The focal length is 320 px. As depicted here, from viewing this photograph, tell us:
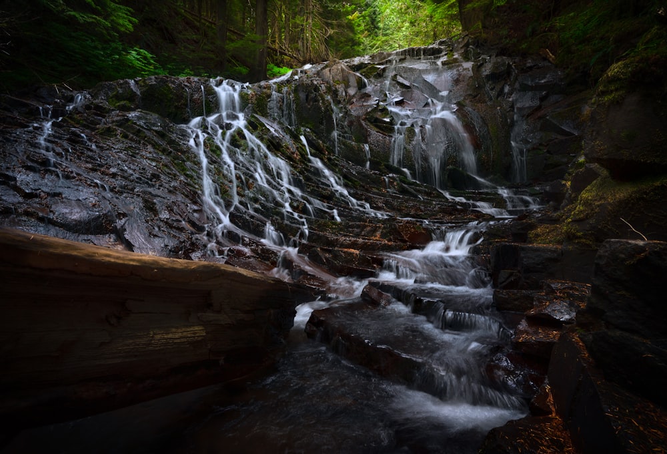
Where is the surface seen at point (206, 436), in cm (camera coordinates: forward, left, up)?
(246, 98, -162)

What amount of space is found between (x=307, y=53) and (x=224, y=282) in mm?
21386

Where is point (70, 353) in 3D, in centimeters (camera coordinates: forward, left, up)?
(212, 174, -84)

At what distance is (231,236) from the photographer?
7.08 m

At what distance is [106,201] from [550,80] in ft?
54.3

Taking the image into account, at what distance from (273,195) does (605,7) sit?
10.8m

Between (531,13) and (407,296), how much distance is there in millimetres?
16849

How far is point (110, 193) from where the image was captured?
6.24 metres

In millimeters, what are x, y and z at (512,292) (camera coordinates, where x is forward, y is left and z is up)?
(4121, -2313, -840)

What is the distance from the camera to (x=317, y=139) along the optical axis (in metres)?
12.6

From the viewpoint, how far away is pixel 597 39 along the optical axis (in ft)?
35.1

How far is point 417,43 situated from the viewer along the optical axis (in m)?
23.2

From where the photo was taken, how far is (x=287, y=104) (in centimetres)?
1324

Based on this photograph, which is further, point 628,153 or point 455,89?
point 455,89

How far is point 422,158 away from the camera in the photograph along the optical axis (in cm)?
1286

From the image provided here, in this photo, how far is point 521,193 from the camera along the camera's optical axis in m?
11.2

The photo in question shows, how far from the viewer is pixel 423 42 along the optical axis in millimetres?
22859

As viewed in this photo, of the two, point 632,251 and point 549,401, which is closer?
point 632,251

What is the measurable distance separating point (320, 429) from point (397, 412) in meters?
0.72

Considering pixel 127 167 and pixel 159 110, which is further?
pixel 159 110

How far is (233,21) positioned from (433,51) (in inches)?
480

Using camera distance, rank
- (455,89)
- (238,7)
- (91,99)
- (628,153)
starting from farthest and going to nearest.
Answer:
(238,7) → (455,89) → (91,99) → (628,153)

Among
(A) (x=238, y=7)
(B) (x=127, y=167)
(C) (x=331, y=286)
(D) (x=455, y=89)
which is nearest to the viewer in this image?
(C) (x=331, y=286)
